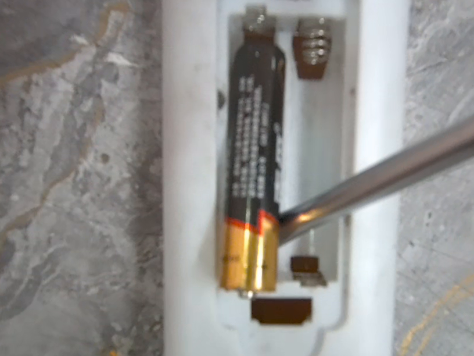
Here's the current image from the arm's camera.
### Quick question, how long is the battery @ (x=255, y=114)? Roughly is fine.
I'd guess 5 cm.

